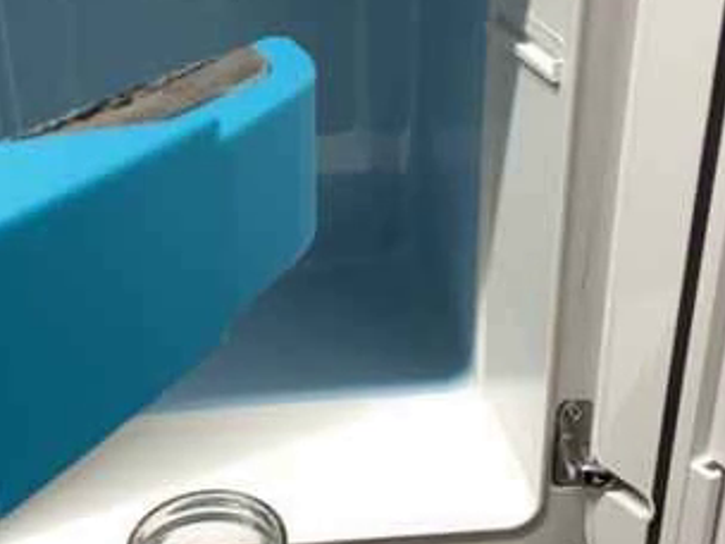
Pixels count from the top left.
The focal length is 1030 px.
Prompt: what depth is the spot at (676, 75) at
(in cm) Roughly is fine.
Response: 28 cm or so.

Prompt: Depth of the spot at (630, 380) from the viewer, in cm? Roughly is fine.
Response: About 32 cm.

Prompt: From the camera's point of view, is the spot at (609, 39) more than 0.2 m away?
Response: yes

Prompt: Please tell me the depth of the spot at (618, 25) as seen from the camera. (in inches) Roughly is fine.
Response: Looks like 12 in.

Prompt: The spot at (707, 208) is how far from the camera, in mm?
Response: I'd say 277 mm.

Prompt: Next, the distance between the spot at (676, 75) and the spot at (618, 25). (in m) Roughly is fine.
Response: Best guess: 0.03 m.

